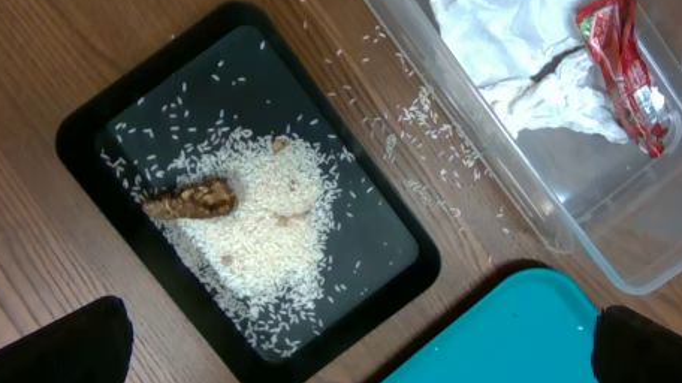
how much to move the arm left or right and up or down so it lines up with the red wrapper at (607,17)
Right 7.5 inches / up 0.0 inches.
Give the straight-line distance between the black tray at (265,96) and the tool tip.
12.8 inches.
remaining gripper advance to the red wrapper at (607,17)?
12.6 inches.
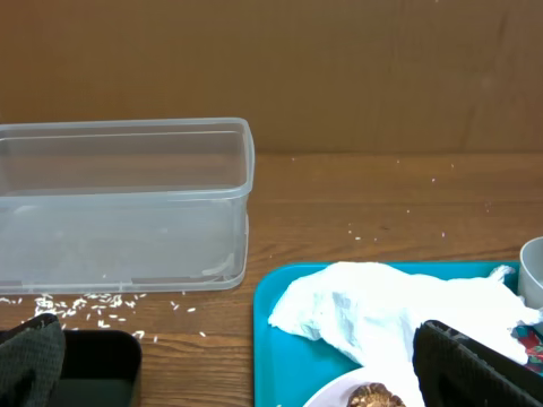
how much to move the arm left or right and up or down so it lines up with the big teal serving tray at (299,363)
Right 1.7 inches / down 5.9 inches.
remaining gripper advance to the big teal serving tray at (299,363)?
4.7 inches.
